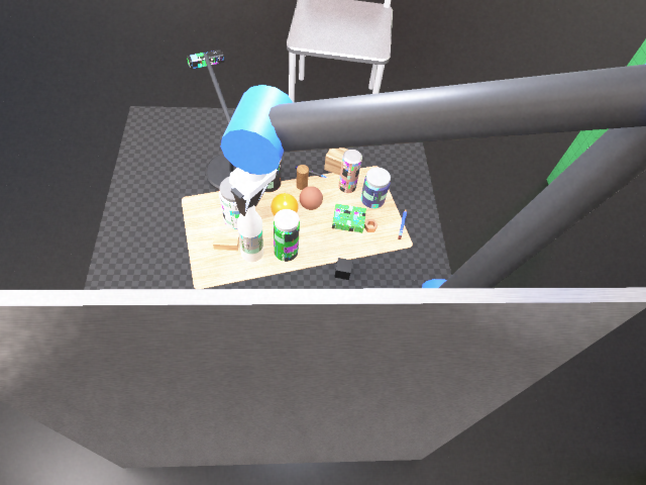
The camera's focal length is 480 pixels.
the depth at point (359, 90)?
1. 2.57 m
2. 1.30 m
1

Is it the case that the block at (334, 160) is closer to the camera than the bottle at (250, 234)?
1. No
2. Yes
1

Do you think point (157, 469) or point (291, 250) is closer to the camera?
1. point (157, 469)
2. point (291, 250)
2

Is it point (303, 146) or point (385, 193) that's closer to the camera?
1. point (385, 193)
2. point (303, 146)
2

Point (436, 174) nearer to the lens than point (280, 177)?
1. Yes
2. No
2

